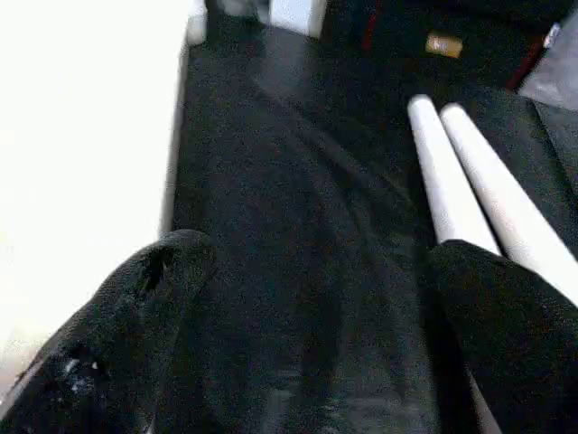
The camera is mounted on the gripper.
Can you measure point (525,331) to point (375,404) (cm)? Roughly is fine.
The distance is about 11 cm.
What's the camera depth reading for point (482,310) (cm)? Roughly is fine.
About 8 cm from the camera.
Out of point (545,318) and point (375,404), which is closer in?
point (545,318)
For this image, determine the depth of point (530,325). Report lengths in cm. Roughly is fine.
Its depth is about 7 cm.
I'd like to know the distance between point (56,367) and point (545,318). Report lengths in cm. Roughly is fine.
I get 8 cm.
